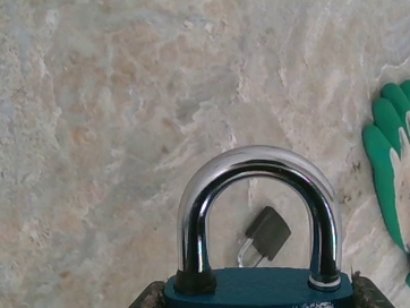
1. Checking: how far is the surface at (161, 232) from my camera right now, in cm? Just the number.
29.3
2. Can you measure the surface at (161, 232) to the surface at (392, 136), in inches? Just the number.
9.2
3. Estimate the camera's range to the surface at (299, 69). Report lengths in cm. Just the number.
35.2
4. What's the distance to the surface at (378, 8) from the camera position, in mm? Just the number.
405
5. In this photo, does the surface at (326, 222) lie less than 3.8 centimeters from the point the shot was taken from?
nope
